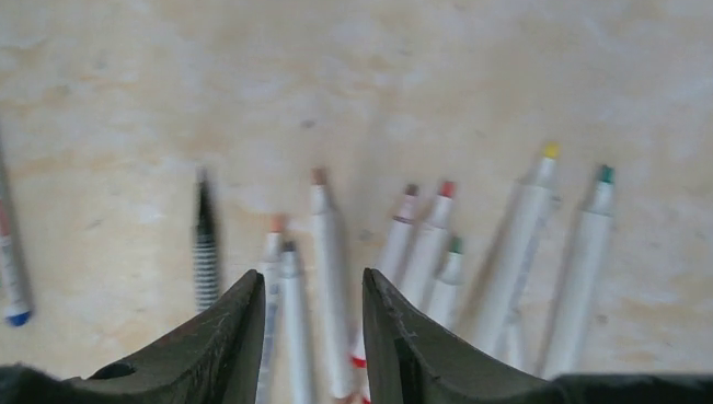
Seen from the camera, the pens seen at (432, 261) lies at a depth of 21.2 cm.
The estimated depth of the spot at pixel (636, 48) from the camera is 20.3 cm.
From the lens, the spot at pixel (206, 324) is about 9.5 cm away.
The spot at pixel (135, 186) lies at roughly 23.0 cm from the camera.
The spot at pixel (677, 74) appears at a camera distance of 20.3 cm.
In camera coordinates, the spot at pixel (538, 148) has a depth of 21.0 cm.
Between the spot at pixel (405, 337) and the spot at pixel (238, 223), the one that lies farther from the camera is the spot at pixel (238, 223).
